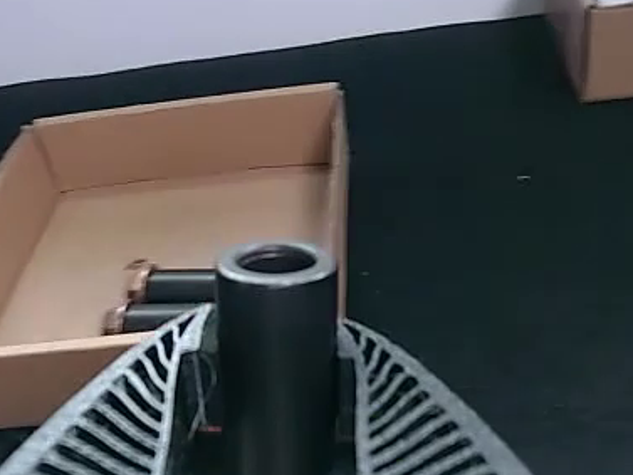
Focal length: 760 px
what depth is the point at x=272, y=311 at Somewhere near 115 mm.
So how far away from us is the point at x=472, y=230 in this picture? Around 335 mm.
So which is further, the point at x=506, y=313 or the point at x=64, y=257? That would be the point at x=64, y=257.
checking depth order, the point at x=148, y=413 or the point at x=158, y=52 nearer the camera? The point at x=148, y=413 is nearer.
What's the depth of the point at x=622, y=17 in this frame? 356 mm from the camera.
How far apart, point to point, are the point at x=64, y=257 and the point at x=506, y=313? Approximately 206 mm.
